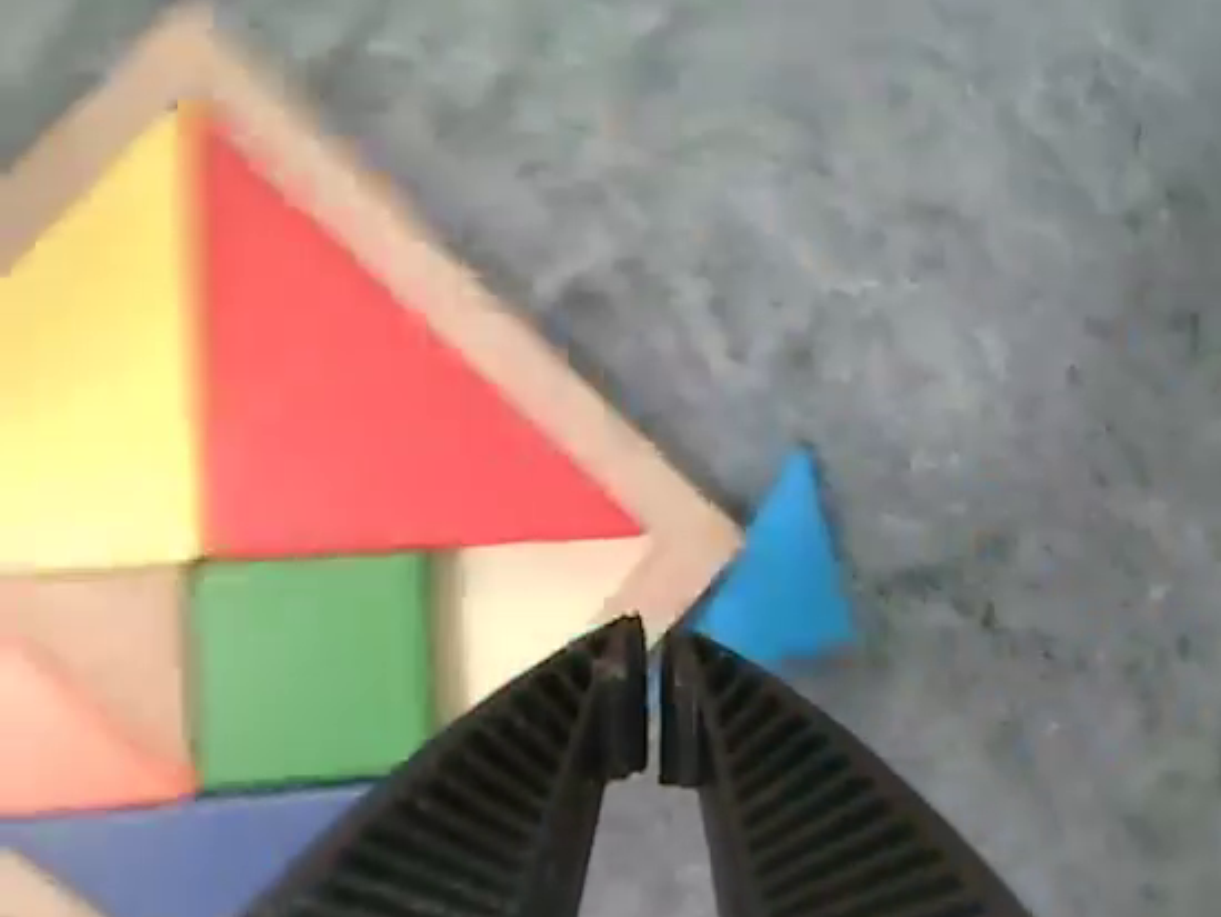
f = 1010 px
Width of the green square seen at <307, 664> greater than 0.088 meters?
no

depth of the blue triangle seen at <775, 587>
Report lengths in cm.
17.2 centimeters

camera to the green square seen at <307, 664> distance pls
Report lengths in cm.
15.8 centimeters

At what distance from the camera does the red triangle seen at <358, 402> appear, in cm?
15.8 centimeters

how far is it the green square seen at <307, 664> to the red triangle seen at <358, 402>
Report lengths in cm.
4.2 centimeters

